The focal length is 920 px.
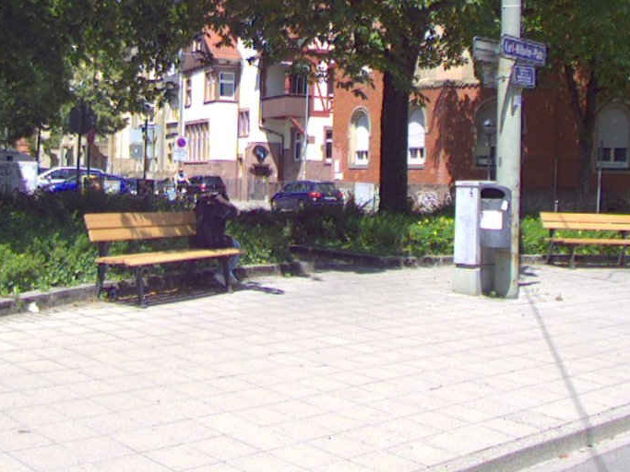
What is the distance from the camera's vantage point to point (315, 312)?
8866 mm

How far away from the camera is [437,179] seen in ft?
124

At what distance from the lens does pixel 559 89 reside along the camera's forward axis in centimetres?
3772

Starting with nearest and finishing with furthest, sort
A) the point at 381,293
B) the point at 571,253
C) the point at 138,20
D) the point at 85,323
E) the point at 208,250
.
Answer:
the point at 85,323, the point at 208,250, the point at 381,293, the point at 138,20, the point at 571,253

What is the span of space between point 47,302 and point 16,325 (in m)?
1.11

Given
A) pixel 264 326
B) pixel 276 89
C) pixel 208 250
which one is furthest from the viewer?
pixel 276 89

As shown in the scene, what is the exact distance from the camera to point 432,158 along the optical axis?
38054 mm

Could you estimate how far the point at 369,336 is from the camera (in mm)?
7940

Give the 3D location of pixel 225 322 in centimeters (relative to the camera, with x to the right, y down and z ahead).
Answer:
(-79, 73, 803)

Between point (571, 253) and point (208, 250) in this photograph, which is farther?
point (571, 253)

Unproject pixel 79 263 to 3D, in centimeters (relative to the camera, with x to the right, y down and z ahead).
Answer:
(-236, 27, 896)

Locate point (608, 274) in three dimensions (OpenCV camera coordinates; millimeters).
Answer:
(4209, 514, 14485)

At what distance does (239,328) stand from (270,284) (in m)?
2.71

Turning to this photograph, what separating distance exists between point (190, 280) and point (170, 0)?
8.60 metres

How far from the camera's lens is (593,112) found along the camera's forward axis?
3465cm

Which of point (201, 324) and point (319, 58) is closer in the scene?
point (201, 324)

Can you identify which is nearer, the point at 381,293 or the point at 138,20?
the point at 381,293

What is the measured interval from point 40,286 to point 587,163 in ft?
96.2

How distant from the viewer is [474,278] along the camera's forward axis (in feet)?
37.7

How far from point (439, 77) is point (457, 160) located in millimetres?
3273

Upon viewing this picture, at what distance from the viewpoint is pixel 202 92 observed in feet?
204

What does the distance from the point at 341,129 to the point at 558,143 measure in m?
10.9

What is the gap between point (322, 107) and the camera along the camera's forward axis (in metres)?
55.8
